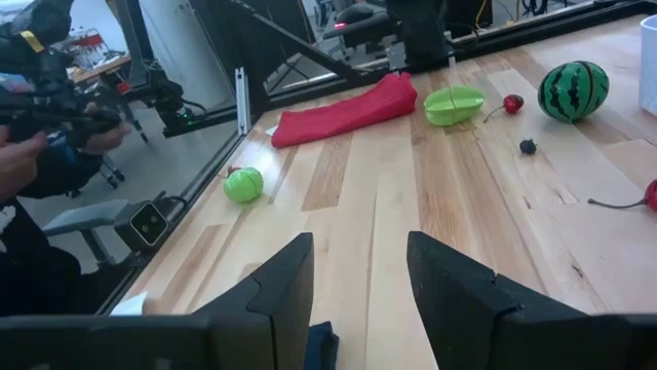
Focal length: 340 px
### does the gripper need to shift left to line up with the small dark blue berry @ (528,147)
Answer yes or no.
no

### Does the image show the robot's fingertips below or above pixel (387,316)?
above

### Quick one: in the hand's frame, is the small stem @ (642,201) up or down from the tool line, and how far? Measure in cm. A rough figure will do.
down: 4 cm

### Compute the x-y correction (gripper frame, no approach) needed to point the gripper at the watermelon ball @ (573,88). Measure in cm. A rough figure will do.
right: 24 cm, up: 3 cm

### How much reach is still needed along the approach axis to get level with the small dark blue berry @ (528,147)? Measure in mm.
about 241 mm

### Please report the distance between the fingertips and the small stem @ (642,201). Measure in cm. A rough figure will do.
about 27 cm

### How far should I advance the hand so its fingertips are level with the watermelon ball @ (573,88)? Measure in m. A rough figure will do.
about 0.26 m

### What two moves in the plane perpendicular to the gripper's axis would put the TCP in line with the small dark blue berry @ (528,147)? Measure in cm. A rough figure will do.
right: 19 cm, down: 3 cm

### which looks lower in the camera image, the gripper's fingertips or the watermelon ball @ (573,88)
the gripper's fingertips

